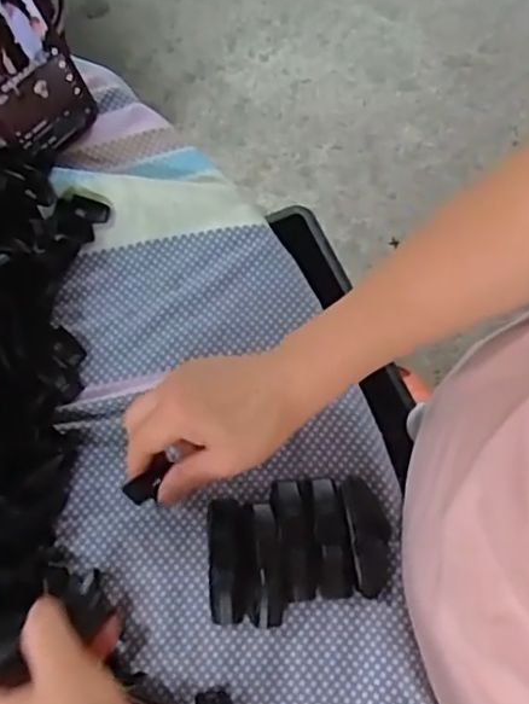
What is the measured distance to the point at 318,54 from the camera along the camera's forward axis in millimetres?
1620

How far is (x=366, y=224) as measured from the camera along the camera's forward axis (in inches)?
57.13

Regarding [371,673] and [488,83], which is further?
[488,83]

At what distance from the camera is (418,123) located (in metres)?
1.517

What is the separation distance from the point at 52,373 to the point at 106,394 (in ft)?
0.132

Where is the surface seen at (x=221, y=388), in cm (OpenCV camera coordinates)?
(-2.5, 2.1, 40.4)

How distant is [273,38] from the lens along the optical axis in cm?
163.3

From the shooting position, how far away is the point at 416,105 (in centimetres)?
163.1

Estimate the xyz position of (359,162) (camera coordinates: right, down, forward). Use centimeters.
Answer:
(20.0, -40.0, 148.9)

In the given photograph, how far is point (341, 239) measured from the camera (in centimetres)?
142.6

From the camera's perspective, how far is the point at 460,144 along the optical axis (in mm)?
1525

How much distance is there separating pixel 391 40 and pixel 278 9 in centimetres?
28.6

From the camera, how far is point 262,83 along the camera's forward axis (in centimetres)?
160.8

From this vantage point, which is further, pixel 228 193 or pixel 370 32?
pixel 370 32

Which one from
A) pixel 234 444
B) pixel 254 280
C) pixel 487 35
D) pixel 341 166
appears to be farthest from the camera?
pixel 487 35

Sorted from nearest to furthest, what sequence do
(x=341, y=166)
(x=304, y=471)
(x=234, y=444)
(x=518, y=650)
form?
(x=518, y=650) → (x=234, y=444) → (x=304, y=471) → (x=341, y=166)

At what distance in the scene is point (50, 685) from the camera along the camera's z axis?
0.994 feet

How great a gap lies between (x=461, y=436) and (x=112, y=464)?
0.765 feet

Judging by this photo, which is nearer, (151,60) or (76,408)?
(76,408)

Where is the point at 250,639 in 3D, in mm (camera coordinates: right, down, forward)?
(-9, 176, 441)

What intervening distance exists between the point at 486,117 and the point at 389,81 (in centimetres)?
24.3

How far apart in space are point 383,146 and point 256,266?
1.104 m

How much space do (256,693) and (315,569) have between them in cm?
8.1
